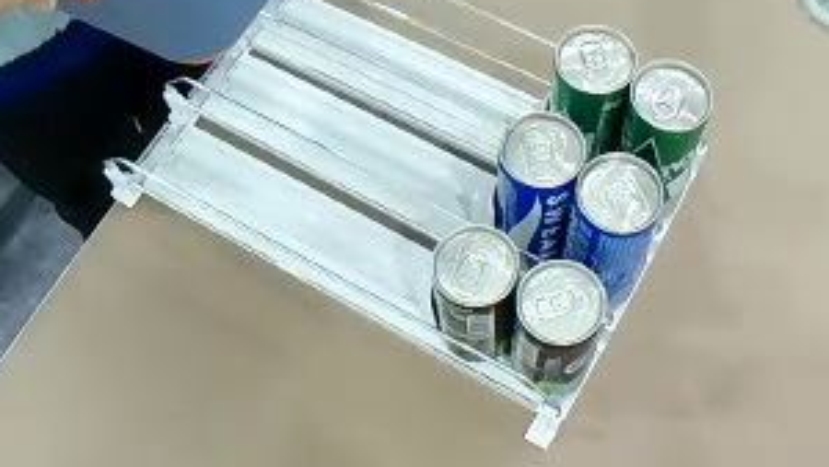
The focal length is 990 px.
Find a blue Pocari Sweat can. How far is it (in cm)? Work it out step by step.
Location: (542, 142)
Edge pixels: (498, 175), (574, 192)
Size in the image = sqrt((574 - 498)^2 + (192 - 175)^2) = 78 px
Real size ≈ 4.6 cm
Distance from the camera = focal length * real size / size in the image = 990 * 4.6 / 78 = 58.4 cm
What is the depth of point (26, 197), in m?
1.829
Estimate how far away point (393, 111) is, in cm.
75.7
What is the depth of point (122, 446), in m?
0.687
